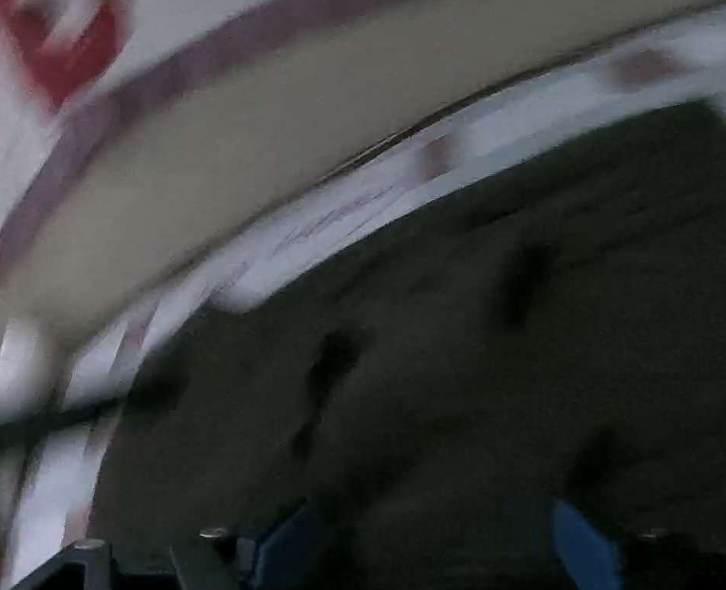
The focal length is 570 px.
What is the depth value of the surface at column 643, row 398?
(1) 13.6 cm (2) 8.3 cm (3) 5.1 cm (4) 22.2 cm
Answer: (4) 22.2 cm
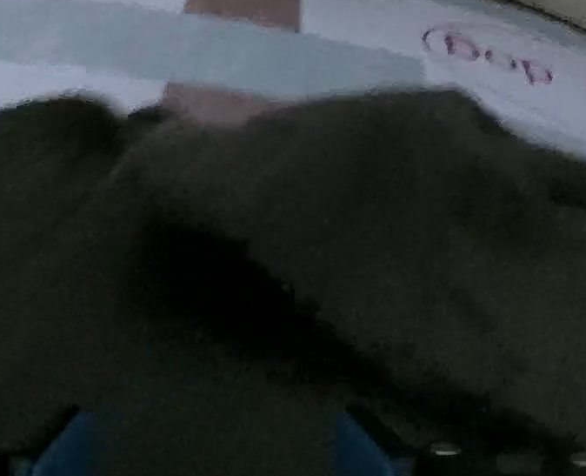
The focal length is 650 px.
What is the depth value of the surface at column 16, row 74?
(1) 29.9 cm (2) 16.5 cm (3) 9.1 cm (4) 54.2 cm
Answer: (1) 29.9 cm
